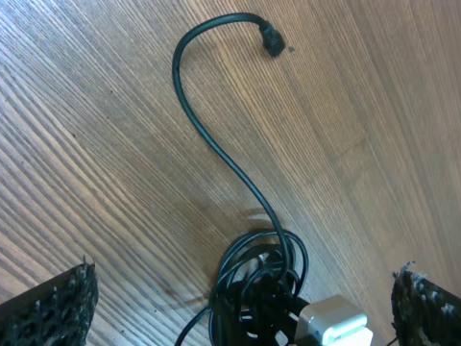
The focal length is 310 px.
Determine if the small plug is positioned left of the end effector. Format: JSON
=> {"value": false}
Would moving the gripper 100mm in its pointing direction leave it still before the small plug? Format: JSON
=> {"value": true}
